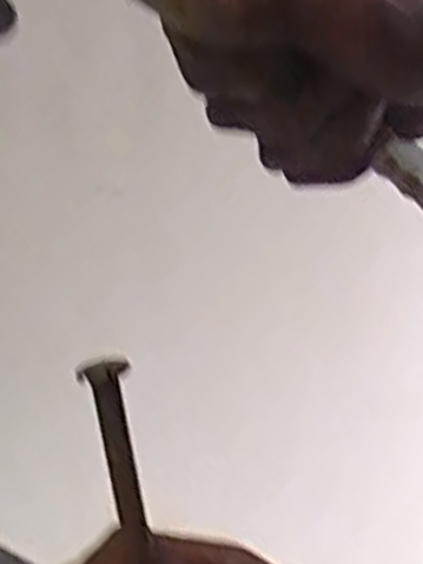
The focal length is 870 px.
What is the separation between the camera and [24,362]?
27.68 inches

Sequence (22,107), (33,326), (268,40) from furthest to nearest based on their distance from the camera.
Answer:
1. (33,326)
2. (22,107)
3. (268,40)

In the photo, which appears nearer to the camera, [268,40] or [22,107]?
[268,40]

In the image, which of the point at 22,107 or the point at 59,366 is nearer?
the point at 22,107

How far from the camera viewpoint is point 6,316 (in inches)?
27.22

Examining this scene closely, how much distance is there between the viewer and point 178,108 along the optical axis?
2.465ft

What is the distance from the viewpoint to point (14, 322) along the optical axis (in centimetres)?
69.7

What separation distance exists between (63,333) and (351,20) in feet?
1.569

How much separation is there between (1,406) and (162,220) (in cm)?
21.6

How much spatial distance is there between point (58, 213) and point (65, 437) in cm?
17.8

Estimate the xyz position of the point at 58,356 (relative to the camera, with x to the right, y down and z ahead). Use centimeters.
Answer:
(-12.6, 6.1, 72.6)

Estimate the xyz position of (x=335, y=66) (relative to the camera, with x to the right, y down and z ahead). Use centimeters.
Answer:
(4.5, -7.9, 31.7)

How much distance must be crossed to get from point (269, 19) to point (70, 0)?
1.178 feet

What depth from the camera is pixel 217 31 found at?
29.1 centimetres

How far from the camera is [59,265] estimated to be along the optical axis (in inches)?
28.21

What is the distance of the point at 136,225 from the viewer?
759 millimetres

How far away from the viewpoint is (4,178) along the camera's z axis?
25.48 inches

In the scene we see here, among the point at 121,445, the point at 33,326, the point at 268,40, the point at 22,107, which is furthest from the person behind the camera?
the point at 33,326

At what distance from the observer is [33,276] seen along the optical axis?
701 mm

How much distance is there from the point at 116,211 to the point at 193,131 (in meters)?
0.103

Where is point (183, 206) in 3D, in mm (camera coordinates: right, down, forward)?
(-25, -68, 787)

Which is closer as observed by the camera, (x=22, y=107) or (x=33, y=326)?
(x=22, y=107)

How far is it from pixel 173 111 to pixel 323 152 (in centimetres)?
43.2
